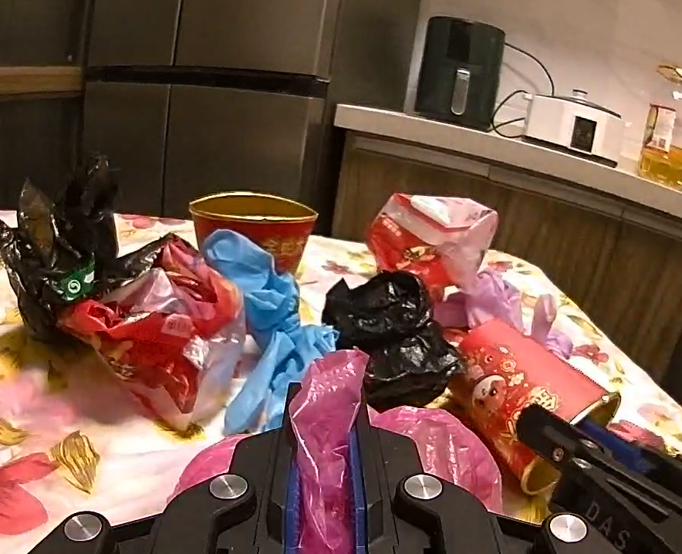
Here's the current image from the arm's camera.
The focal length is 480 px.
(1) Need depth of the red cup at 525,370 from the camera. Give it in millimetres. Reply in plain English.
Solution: The camera is 219 mm from the red cup at 525,370.
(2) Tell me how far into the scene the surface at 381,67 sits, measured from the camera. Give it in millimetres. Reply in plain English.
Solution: It's about 1146 mm away.
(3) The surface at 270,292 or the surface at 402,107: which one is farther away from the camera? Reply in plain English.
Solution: The surface at 402,107 is farther.
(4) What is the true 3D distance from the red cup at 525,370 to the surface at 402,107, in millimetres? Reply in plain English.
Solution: Best guess: 1304 mm.
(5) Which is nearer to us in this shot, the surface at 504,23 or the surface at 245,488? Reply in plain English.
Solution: I'd say the surface at 245,488.
